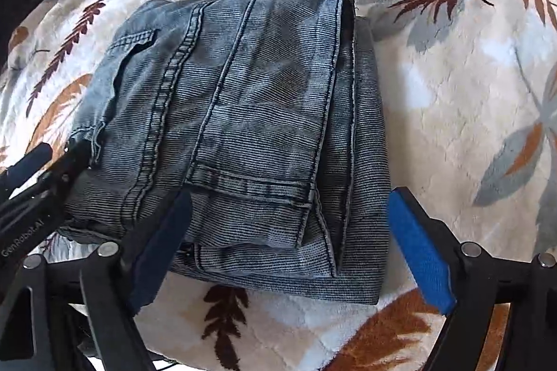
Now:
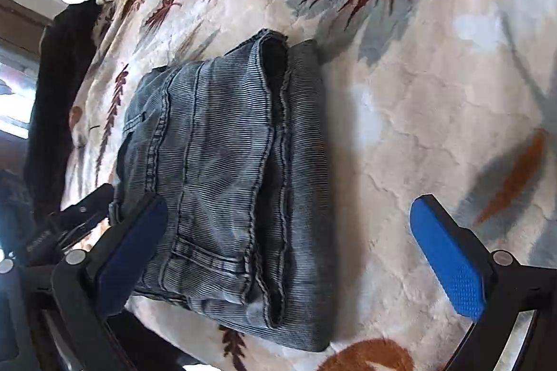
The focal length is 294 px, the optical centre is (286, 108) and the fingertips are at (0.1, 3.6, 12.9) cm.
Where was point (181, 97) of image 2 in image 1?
[220, 19]
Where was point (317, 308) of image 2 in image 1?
[382, 249]
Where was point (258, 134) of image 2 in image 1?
[320, 75]
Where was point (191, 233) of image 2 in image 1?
[215, 159]
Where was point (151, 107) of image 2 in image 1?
[170, 25]
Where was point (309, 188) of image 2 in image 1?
[377, 129]
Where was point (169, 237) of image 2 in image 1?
[181, 165]
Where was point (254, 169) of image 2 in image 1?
[316, 104]
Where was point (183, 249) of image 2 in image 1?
[205, 177]
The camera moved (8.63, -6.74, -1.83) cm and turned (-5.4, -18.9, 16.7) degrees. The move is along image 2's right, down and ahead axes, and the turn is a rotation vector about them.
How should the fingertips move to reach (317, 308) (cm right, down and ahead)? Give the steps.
In image 1: (382, 249)
Lens distortion: large, but it has little effect on this depth
With the camera's turn undone = (382, 249) rotated by (5.4, 18.9, -16.7) degrees = (542, 188)
Shift in x = 542 − 317 = 225 px
Pixels from centre = 542 − 286 = 256 px
Depth = (focal length × move right − pixels from centre × move ahead) ÷ shift = (294 × 8.63 − 256 × (-1.83)) ÷ 225 = (2537.22 − (-468.48)) ÷ 225 = 3005.7 ÷ 225 = 13.4 cm
Right of the camera ≈ 1.7 cm
Down from the camera ≈ 11.0 cm
Offset = (right, down, depth) − fingertips = (1.7, 11.0, 13.4) − (0.1, 3.6, 12.9) = (1.6, 7.4, 0.5) cm
Between the fingers? no
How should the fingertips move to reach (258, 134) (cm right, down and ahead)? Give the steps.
In image 1: (320, 75)
Lens distortion: small
With the camera's turn undone = (320, 75) rotated by (5.4, 18.9, -16.7) degrees = (409, 18)
Shift in x = 409 − 258 = 151 px
Pixels from centre = 409 − 286 = 123 px
Depth = (focal length × move right − pixels from centre × move ahead) ÷ shift = (294 × 8.63 − 123 × (-1.83)) ÷ 151 = (2537.22 − (-225.09)) ÷ 151 = 2762.31 ÷ 151 = 18.3 cm
Right of the camera = (x − centre x) × depth ÷ focal length = (258 − 286) × 18.3 ÷ 294 = -1.7 cm
Down from the camera = (y − centre y) × depth ÷ focal length = (134 − 108) × 18.3 ÷ 294 = 1.6 cm
Offset = (right, down, depth) − fingertips = (-1.7, 1.6, 18.3) − (0.1, 3.6, 12.9) = (-1.8, -2.0, 5.4) cm
Between the fingers? no
